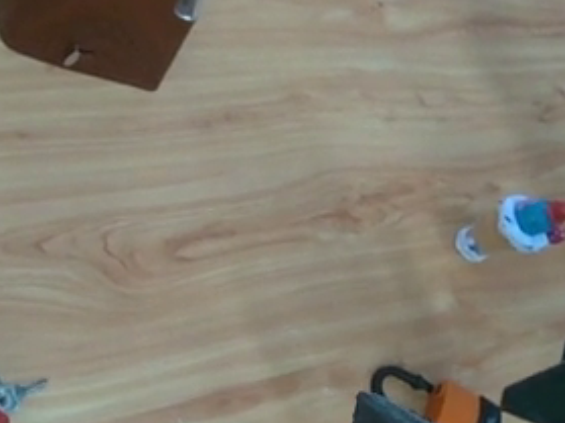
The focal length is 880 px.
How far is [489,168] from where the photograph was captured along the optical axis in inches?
27.75

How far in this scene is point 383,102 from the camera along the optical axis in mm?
670

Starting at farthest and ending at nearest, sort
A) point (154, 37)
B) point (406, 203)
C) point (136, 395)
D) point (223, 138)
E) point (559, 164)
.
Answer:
point (559, 164) > point (406, 203) > point (223, 138) > point (154, 37) > point (136, 395)

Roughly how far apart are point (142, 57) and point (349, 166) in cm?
17.1

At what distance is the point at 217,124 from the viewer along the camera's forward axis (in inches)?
22.62

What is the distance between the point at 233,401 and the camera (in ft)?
1.644

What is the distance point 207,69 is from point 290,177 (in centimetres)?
8.9

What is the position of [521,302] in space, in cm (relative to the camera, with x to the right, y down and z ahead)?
(16.6, 6.7, 66.7)

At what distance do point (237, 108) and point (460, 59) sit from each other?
226mm

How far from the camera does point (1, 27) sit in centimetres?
50.4

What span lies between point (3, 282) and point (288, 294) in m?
0.184

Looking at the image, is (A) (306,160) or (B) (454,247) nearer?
(A) (306,160)

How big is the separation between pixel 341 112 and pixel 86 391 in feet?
0.944

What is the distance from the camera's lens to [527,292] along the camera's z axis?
67.5cm

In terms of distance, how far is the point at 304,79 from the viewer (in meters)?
0.635

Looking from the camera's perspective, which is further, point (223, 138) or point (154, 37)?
point (223, 138)

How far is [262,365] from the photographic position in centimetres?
52.2

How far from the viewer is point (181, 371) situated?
489mm

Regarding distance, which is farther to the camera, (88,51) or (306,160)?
(306,160)

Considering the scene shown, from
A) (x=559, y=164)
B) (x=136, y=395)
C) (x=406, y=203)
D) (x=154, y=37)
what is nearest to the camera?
(x=136, y=395)

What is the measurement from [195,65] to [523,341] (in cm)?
30.0

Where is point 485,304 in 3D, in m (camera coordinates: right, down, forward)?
(0.137, 0.066, 0.646)

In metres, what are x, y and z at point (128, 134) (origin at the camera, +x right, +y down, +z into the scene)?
(-0.094, -0.047, 0.533)
